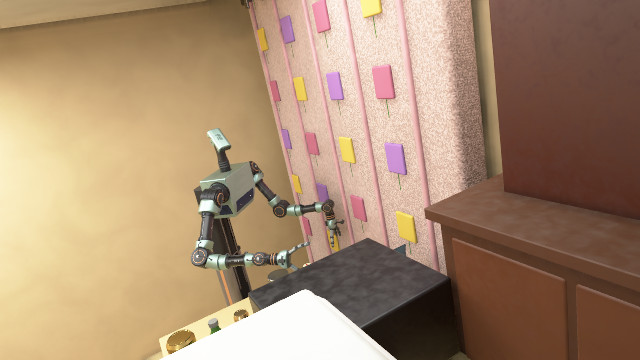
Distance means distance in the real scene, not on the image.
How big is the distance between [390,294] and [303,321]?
597mm

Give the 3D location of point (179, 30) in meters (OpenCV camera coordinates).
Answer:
(-1.056, -1.123, 3.050)

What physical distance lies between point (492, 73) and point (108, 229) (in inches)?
110.09

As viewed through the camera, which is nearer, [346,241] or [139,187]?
[346,241]

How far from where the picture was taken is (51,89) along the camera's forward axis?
2731 millimetres

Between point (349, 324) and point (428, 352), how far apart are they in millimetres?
682

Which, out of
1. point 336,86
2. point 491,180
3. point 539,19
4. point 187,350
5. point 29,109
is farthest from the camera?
point 29,109

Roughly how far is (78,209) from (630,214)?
3157mm

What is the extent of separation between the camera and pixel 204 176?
331.3 centimetres

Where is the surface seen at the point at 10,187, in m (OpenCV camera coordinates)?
(-2.066, 0.050, 2.710)

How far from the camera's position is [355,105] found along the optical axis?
2095 mm

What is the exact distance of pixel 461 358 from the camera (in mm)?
1462

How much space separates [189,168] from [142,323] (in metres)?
1.304

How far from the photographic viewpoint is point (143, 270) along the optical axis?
10.506 ft

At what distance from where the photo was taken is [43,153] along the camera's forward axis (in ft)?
9.078

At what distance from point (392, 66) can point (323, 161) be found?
39.23 inches

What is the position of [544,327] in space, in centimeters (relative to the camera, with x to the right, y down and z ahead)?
(61.4, 40.3, 111.0)

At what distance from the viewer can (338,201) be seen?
2623 millimetres

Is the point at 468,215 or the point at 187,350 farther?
the point at 468,215

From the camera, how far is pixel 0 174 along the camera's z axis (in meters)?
2.673

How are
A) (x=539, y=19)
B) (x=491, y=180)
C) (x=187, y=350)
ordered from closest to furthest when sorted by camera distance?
(x=187, y=350), (x=539, y=19), (x=491, y=180)

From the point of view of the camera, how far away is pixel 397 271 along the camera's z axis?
1500 millimetres

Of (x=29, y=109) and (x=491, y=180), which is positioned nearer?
(x=491, y=180)
